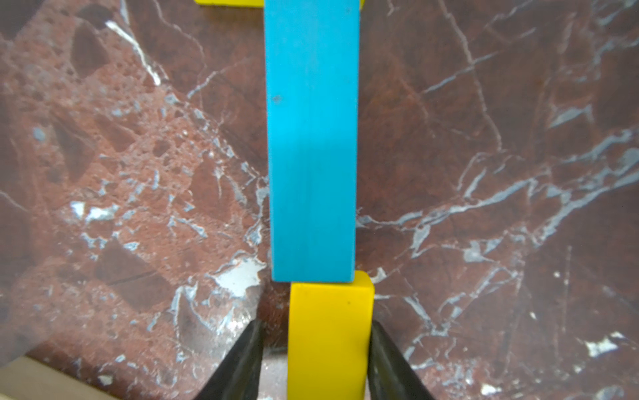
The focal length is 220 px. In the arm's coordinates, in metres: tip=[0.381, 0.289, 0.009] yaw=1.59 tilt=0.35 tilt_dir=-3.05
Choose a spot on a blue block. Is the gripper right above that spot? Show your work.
Blue block: at (311, 29)
Where the gripper would land: (314, 329)
Gap right in the picture ≈ -0.001 m
Gap up in the picture ≈ 0.102 m
Picture right, in the arm's axes = (cos(yaw), sin(yaw)) = (cos(1.59), sin(1.59)) = (-0.019, 1.000)
Picture up, in the arm's axes = (-sin(yaw), cos(yaw)) = (-1.000, -0.019)
Move = gap right · picture right + gap up · picture up = -0.001 · (-0.019, 1.000) + 0.102 · (-1.000, -0.019) = (-0.102, -0.003) m
Goal = tip + move = (0.381, 0.289) + (-0.102, -0.003) = (0.279, 0.286) m
Distance to move = √((-0.102)² + (-0.003)²) = 0.102 m
Lined up (within 0.02 m)? 0.102 ≥ 0.02, so no
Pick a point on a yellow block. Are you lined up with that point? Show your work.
Yellow block: at (331, 309)
Where the gripper would land: (314, 329)
Gap right in the picture ≈ 0.006 m
Gap up in the picture ≈ 0.017 m
Picture right, in the arm's axes = (cos(yaw), sin(yaw)) = (cos(1.59), sin(1.59)) = (-0.019, 1.000)
Picture up, in the arm's axes = (-sin(yaw), cos(yaw)) = (-1.000, -0.019)
Move = gap right · picture right + gap up · picture up = 0.006 · (-0.019, 1.000) + 0.017 · (-1.000, -0.019) = (-0.017, 0.006) m
Goal = tip + move = (0.381, 0.289) + (-0.017, 0.006) = (0.364, 0.295) m
Distance to move = √((-0.017)² + 0.006²) = 0.018 m
Lined up (within 0.02 m)? 0.018 < 0.02, so yes
